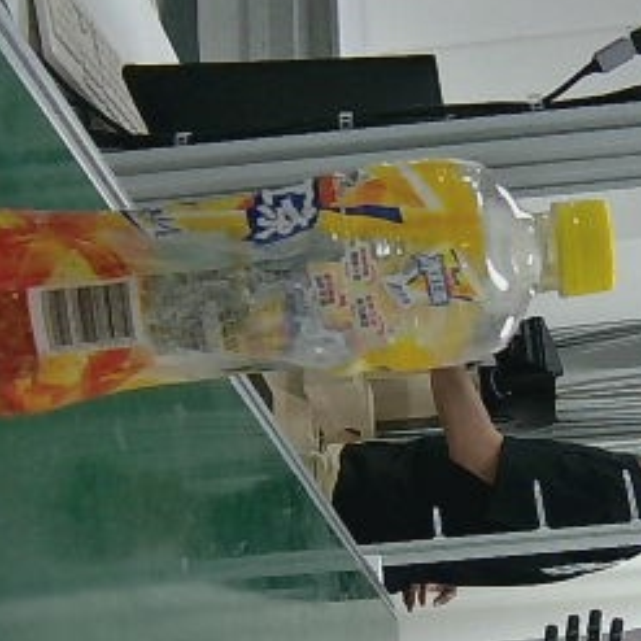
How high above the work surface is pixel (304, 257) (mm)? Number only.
125

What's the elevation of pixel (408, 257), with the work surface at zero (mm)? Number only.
156

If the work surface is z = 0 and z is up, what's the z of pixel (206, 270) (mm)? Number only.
94

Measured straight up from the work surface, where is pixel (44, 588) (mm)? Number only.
0

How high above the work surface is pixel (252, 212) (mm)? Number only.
108

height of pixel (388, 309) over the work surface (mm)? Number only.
149

